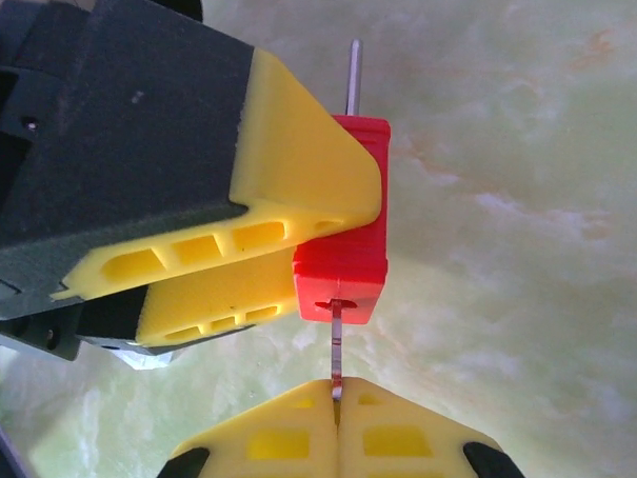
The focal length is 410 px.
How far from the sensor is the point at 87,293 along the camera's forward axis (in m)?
0.08

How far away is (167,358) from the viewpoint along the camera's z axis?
0.716ft

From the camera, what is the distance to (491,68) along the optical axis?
5.85 inches

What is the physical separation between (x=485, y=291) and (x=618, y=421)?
0.05 meters

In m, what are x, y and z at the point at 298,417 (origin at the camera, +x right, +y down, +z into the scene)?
(-0.004, 0.032, 0.073)

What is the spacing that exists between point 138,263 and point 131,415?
0.19m

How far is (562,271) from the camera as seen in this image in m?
0.13

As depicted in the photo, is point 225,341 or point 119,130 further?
point 225,341

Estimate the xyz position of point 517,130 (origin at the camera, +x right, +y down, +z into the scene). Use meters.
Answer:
(0.069, -0.038, 0.140)

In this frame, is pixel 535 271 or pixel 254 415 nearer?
pixel 254 415

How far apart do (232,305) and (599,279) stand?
0.11 m

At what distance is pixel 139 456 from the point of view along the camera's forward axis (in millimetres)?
222

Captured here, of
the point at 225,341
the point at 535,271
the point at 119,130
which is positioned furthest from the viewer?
the point at 225,341

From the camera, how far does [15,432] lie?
0.986ft

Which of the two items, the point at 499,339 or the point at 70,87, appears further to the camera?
the point at 499,339

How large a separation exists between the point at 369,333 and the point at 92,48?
12.6cm

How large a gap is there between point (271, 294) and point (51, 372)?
0.25m

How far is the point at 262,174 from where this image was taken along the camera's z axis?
0.07 m

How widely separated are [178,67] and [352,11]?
0.471ft

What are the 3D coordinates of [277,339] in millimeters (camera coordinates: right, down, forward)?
(-18, 45, 183)

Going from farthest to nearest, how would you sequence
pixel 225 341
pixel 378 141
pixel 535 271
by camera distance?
1. pixel 225 341
2. pixel 535 271
3. pixel 378 141

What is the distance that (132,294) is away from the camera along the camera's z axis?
11.5cm

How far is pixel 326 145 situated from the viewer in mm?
82
